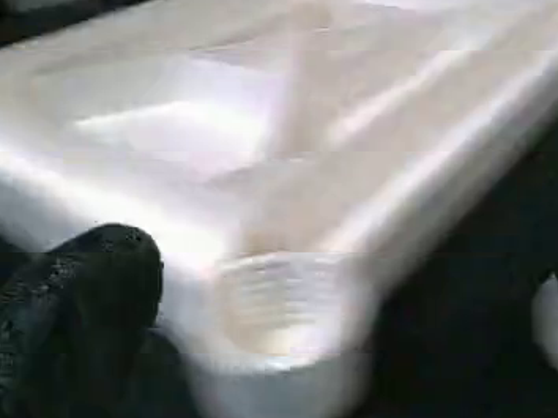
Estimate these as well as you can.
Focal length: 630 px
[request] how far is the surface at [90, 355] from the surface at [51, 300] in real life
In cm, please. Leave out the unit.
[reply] 1.0
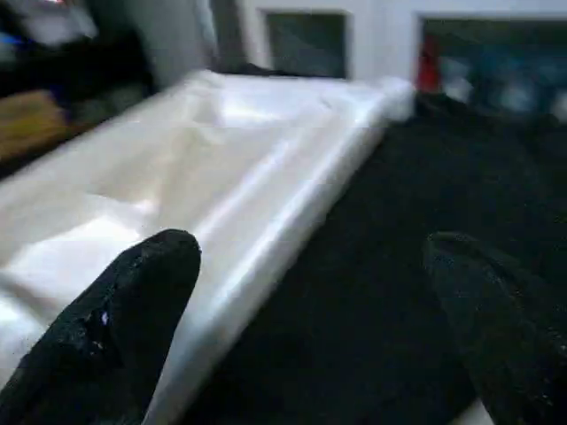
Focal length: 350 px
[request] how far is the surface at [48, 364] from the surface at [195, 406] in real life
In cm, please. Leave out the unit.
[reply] 16.7
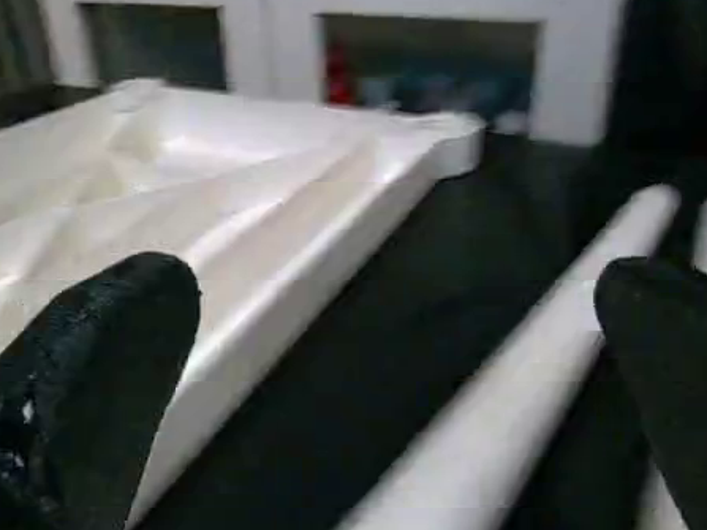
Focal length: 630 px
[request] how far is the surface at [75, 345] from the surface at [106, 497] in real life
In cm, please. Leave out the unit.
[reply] 1.9
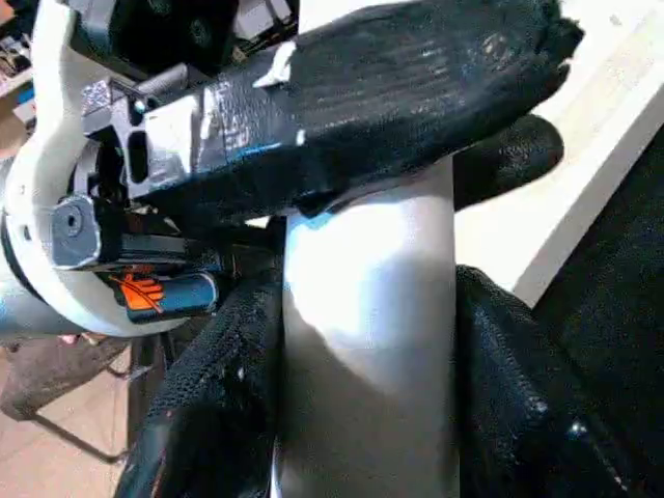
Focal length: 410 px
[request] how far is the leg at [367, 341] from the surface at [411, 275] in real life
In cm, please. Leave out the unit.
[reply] 1.7
